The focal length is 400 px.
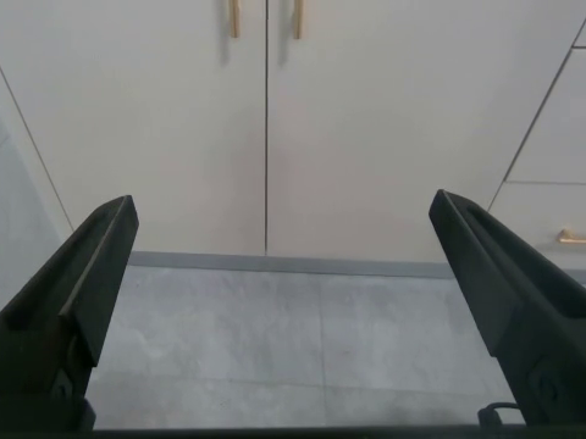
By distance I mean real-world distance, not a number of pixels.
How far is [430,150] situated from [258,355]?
54.1cm

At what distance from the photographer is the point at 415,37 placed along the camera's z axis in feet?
1.912

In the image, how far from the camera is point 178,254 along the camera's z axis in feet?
3.194

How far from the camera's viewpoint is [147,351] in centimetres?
84.5

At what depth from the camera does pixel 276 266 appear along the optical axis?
1.016 meters

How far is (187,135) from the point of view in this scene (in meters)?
0.684

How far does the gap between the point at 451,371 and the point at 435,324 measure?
0.109 metres

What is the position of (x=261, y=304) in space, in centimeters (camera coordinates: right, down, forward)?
(-7.7, 20.4, 95.3)

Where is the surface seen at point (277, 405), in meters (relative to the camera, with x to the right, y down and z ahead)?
(-0.032, 0.372, 0.787)

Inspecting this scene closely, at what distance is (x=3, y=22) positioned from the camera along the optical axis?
541mm

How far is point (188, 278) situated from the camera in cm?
99.1

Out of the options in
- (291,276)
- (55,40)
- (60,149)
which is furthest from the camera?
(291,276)

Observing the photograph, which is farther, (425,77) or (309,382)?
(309,382)

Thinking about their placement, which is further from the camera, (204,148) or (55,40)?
(204,148)

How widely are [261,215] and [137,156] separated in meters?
0.270

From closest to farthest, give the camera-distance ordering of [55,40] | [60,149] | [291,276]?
[55,40] < [60,149] < [291,276]

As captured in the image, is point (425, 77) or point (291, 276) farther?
point (291, 276)

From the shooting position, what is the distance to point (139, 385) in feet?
2.598

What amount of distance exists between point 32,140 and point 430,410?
3.007 feet

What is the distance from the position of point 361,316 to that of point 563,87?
1.909 feet

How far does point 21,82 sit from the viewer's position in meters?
0.602

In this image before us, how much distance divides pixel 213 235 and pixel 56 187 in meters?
0.331

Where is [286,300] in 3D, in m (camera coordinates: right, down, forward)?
(-0.018, 0.196, 0.962)
